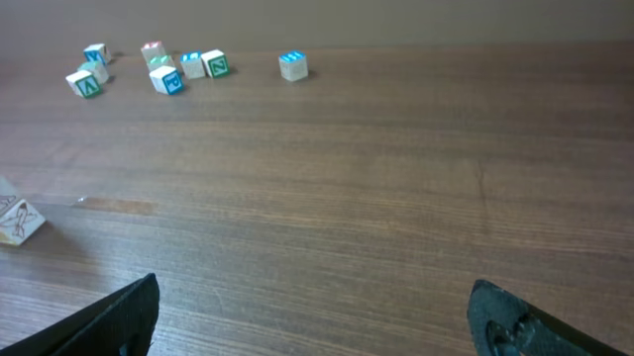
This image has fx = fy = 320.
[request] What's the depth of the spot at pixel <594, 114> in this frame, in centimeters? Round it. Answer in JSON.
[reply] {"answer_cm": 34}
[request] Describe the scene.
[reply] A brown wood-grain surface is mostly empty, with several small lettered blocks scattered toward the back left. Part of a larger white block with drawings on it shows at the left edge. Two dark gripper fingers reach in from the bottom corners.
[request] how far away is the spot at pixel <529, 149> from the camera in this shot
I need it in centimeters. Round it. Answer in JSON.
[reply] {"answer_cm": 30}
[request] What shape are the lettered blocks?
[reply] The lettered blocks are cubes.
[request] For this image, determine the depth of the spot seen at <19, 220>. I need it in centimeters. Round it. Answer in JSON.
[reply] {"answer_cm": 27}
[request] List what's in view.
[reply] Small lettered blocks, a partly visible white block, a wood-grain surface, gripper fingers
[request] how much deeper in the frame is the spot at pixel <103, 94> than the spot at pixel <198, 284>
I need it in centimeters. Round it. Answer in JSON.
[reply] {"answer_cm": 26}
